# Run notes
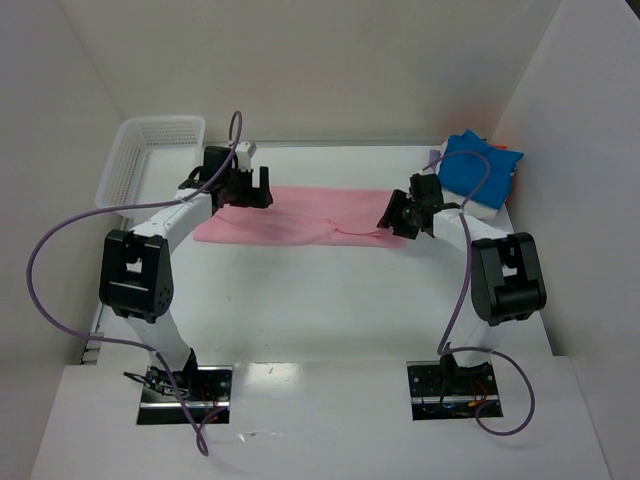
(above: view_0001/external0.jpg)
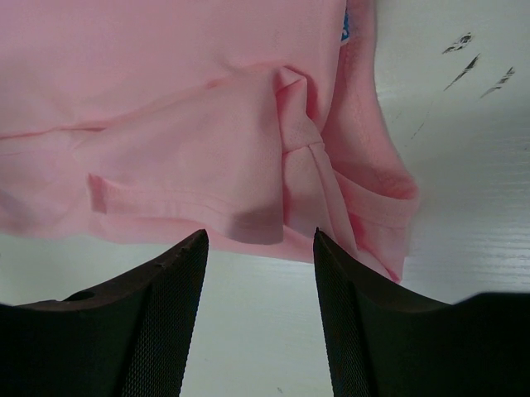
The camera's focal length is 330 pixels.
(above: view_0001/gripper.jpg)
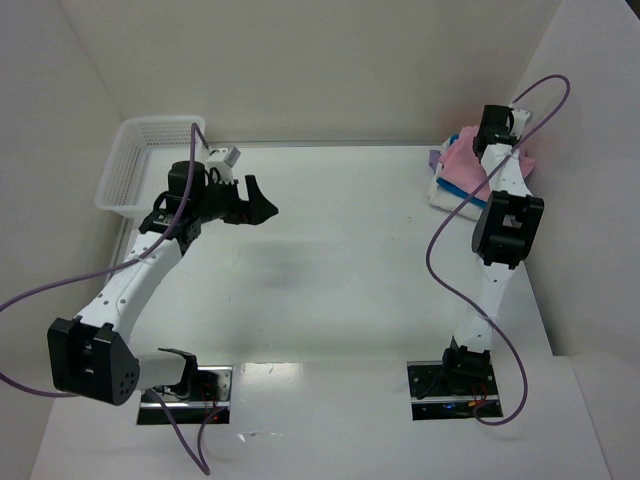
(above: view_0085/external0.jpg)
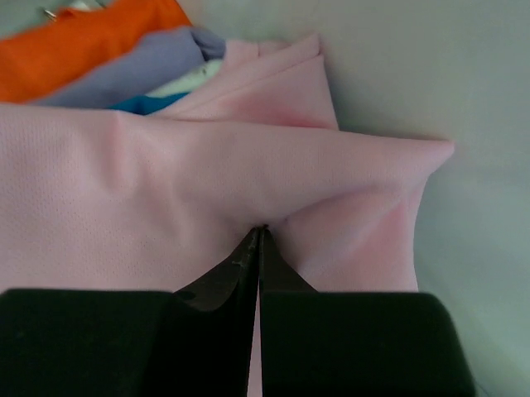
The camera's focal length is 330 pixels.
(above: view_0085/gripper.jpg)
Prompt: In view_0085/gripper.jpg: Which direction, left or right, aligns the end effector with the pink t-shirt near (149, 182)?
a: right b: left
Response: b

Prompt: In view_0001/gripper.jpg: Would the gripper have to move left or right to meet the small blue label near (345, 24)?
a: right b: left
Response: a

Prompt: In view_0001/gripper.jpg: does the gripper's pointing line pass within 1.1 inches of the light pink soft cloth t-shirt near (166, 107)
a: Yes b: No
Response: b

